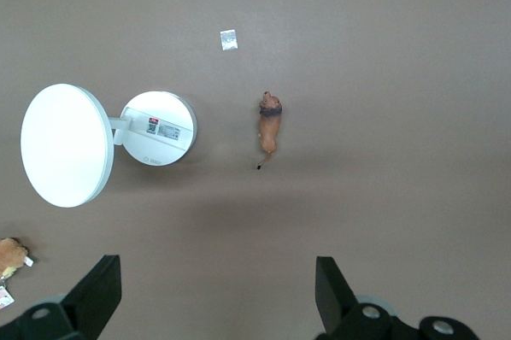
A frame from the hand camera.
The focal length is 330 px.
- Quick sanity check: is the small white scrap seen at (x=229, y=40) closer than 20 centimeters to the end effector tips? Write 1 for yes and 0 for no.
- 0
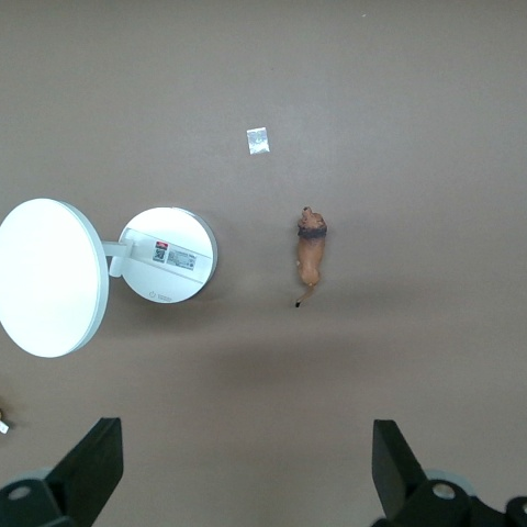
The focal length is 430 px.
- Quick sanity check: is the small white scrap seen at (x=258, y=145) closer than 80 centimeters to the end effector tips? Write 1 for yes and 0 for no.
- 1
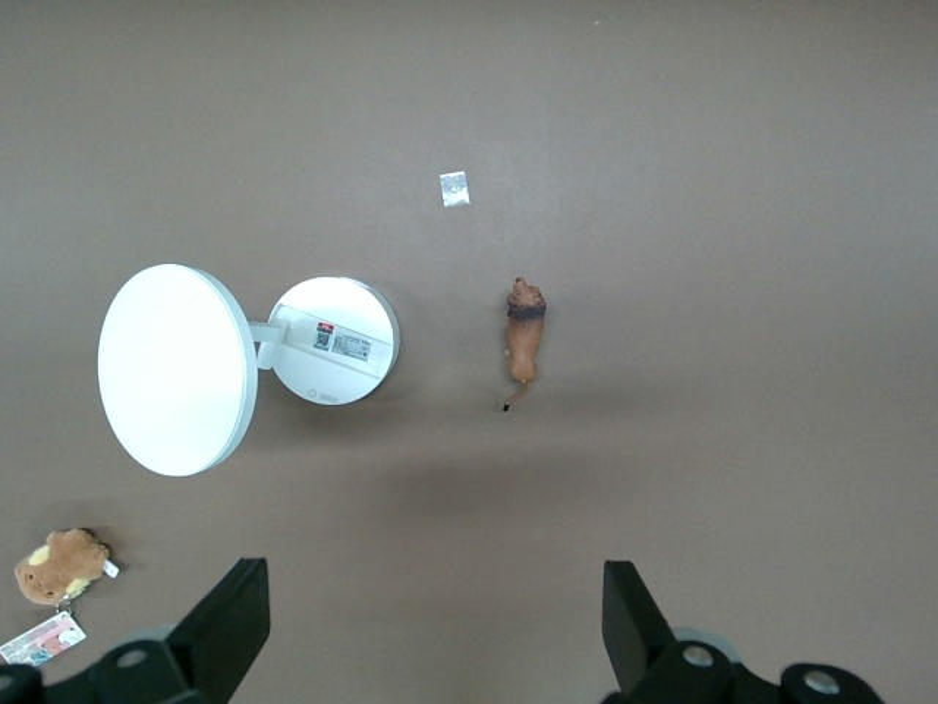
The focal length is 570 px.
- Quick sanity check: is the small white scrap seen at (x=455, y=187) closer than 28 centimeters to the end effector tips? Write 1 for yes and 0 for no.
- 0
